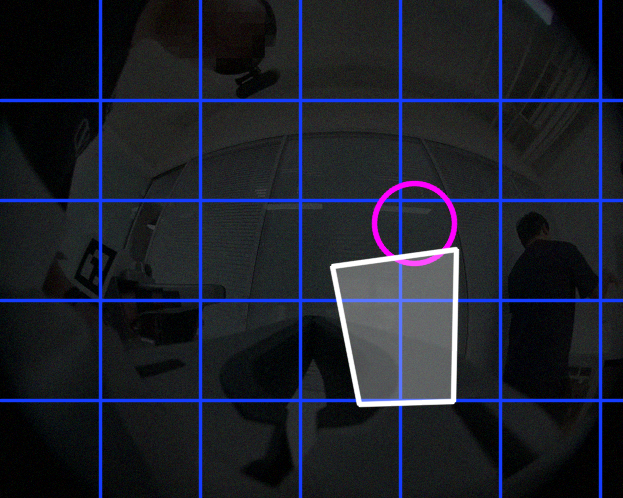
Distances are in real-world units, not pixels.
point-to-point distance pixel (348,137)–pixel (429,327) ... 130.4 centimeters
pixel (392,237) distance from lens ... 67.5 centimeters
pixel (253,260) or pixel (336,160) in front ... pixel (253,260)
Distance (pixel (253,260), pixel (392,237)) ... 70.8 centimeters
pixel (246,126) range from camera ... 117.1 centimeters
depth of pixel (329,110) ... 111.5 centimeters
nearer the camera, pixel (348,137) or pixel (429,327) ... pixel (429,327)
